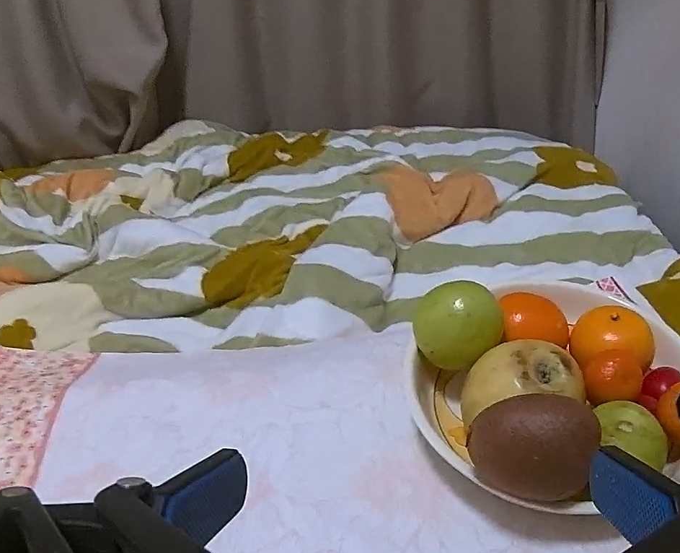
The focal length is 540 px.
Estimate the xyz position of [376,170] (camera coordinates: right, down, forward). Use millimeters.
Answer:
(66, -206, 1029)

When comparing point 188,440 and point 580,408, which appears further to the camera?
point 188,440

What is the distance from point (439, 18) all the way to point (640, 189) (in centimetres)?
66.4

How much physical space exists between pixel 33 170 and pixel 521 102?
52.32 inches

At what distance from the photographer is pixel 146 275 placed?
810mm

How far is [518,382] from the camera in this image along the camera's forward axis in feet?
0.861

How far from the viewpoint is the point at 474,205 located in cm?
92.1

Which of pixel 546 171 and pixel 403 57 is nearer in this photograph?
pixel 546 171

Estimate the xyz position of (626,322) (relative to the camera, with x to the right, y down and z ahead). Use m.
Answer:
(0.183, 0.027, 0.312)

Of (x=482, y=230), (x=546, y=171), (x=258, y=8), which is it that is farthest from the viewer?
(x=258, y=8)

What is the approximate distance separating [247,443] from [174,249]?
59.0cm

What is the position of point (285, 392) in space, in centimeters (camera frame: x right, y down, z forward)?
(-3.7, 7.7, 35.8)

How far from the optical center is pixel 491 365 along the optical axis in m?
0.278

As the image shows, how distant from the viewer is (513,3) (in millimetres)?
1250

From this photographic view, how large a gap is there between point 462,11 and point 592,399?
1243 millimetres

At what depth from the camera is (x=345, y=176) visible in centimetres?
103.7

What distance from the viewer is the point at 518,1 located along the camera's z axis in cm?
124.2

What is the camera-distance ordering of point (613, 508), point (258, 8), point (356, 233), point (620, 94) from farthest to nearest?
point (258, 8)
point (620, 94)
point (356, 233)
point (613, 508)

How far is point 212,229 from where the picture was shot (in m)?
0.943

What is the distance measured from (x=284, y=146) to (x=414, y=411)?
1.031 meters

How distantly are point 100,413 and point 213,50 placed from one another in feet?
3.775

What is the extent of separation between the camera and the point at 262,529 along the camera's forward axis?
271 mm

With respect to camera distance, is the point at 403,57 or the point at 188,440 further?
the point at 403,57
